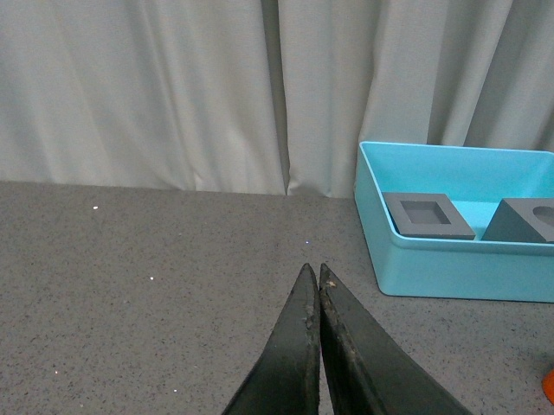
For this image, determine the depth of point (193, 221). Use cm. 54.3
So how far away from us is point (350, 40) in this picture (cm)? 47.7
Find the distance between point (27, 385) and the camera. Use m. 0.323
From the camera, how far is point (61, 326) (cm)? 37.7
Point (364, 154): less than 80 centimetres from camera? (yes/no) yes
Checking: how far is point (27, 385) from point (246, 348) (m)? 0.208
